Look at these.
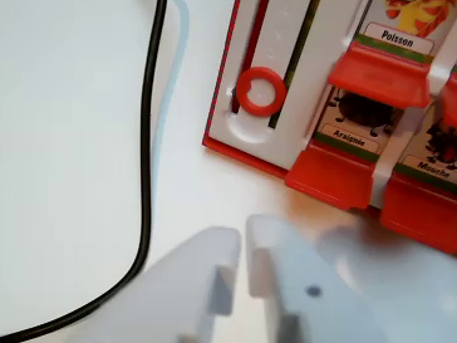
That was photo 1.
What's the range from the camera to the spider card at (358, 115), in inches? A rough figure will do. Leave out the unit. 6
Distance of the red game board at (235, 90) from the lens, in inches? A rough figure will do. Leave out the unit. 7
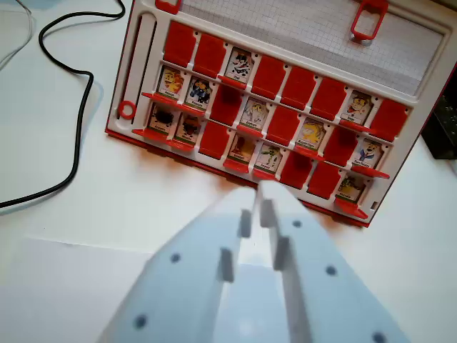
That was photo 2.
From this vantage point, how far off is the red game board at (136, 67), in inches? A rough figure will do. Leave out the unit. 10
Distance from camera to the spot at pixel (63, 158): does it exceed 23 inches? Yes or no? No
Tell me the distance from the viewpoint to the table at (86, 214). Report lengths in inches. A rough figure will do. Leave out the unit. 9
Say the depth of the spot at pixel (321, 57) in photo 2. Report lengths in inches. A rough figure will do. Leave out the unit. 9
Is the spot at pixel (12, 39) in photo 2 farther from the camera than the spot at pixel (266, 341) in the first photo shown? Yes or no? Yes
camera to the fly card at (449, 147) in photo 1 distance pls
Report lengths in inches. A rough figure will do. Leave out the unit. 6
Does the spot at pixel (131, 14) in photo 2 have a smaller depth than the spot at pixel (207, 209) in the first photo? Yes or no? No
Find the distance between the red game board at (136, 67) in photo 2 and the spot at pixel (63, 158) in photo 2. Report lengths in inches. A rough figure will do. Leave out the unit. 5
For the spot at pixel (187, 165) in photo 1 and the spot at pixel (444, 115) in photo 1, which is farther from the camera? spot at pixel (187, 165) in photo 1
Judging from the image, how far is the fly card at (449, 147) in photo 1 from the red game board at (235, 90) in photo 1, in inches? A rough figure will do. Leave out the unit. 3
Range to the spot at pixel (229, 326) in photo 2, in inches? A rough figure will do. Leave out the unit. 8
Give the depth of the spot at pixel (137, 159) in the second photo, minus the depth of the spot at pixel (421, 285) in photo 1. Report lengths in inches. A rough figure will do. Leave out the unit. 4
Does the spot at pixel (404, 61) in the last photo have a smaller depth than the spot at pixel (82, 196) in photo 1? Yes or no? No
